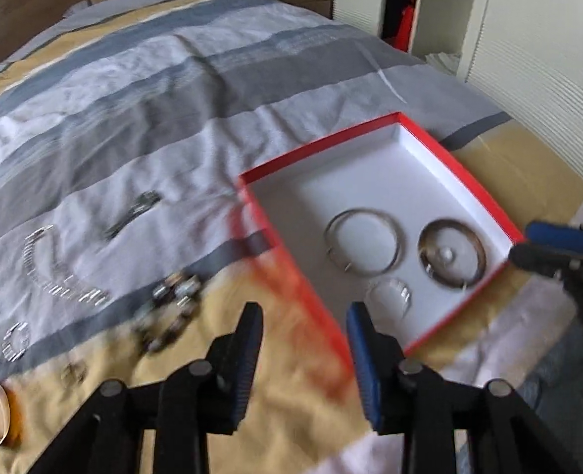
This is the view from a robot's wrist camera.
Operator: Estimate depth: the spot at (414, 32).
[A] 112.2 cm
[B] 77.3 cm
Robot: A
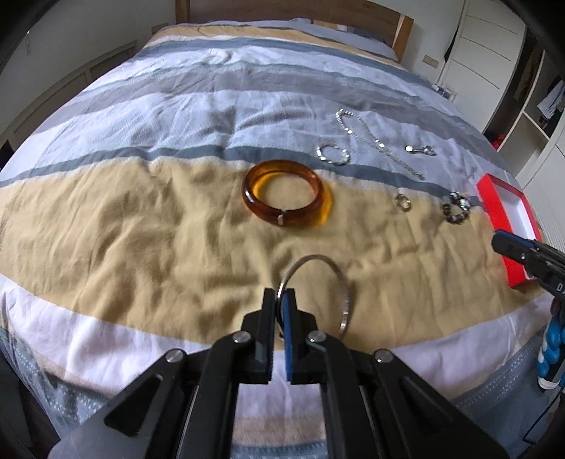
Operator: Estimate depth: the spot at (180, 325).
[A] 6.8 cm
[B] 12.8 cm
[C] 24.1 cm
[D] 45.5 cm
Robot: B
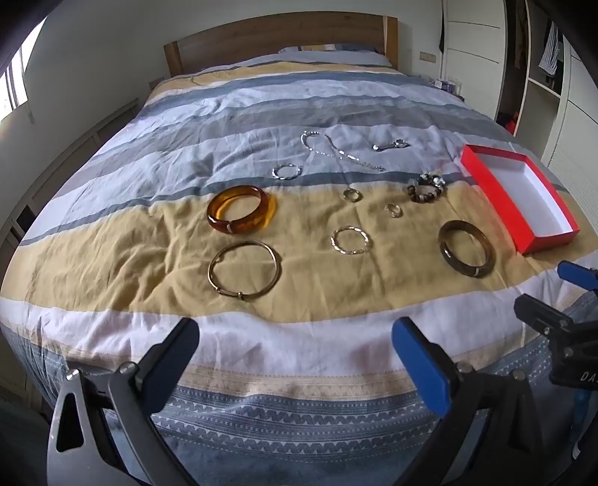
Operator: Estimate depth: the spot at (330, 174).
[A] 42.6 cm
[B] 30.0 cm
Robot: B
